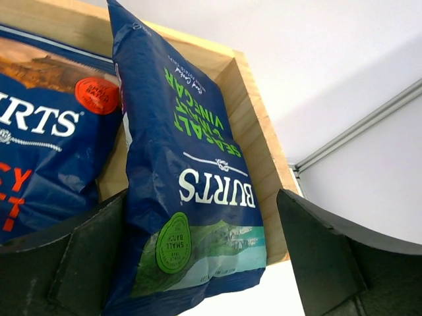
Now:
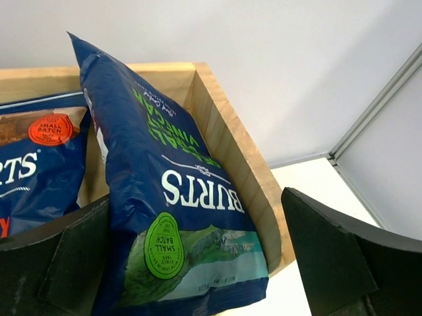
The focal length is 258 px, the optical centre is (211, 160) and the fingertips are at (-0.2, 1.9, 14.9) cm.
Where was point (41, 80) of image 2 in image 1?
[84, 17]
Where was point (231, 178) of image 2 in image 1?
[249, 169]
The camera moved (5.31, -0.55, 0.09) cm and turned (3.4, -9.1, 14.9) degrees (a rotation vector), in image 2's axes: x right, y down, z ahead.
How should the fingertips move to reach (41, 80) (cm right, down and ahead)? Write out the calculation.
In image 1: (84, 17)
Lens distortion: small
With the camera's turn undone = (84, 17) rotated by (-3.4, 9.1, -14.9) degrees = (107, 74)
Disparity in x = 107 - 41 = 66 px
Pixels from centre = 107 - 211 = -104 px
Depth = (focal length * move right - pixels from centre * move ahead) / disparity = (258 * 5.31 - (-104) * 0.09) / 66 = (1369.98 - (-9.36)) / 66 = 1379.34 / 66 = 20.9 cm
Right of the camera ~ -14.0 cm
Down from the camera ~ -6.6 cm
From the fingertips = (right, down, depth) - fingertips = (-14.0, -6.6, 20.9) - (-0.2, 1.9, 14.9) = (-13.8, -8.5, 6.0) cm
If I closed now, would that point be between the fingertips? no
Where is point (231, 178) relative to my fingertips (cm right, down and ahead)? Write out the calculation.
In image 1: (249, 169)
Lens distortion: small
With the camera's turn undone = (249, 169) rotated by (-3.4, 9.1, -14.9) degrees = (295, 169)
Disparity in x = 295 - 231 = 64 px
Pixels from centre = 295 - 211 = 84 px
Depth = (focal length * move right - pixels from centre * move ahead) / disparity = (258 * 5.31 - 84 * 0.09) / 64 = (1369.98 - 7.56) / 64 = 1362.42 / 64 = 21.3 cm
Right of the camera = (x - centre x) * depth / focal length = (231 - 211) * 21.3 / 258 = 1.7 cm
Down from the camera = (y - centre y) * depth / focal length = (178 - 160) * 21.3 / 258 = 1.5 cm
From the fingertips = (right, down, depth) - fingertips = (1.7, 1.5, 21.3) - (-0.2, 1.9, 14.9) = (1.9, -0.4, 6.4) cm
If I closed now, would that point be between the fingertips? no
